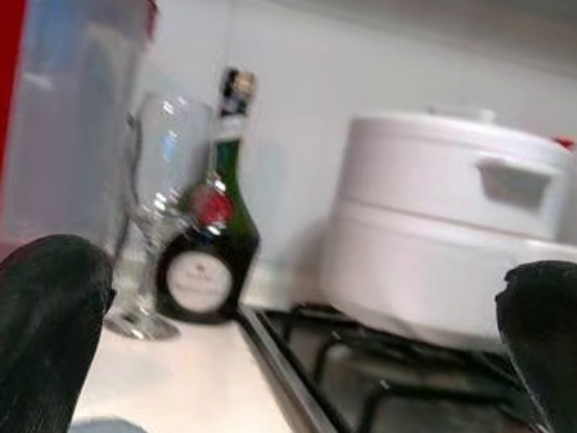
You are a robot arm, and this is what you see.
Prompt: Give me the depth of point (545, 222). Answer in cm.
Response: 48.6 cm

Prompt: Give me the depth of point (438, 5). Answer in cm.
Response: 75.3 cm

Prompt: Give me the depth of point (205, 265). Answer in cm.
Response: 56.4 cm

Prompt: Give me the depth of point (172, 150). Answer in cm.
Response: 55.3 cm

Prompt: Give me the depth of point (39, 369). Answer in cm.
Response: 6.9 cm

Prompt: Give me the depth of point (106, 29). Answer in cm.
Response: 44.2 cm

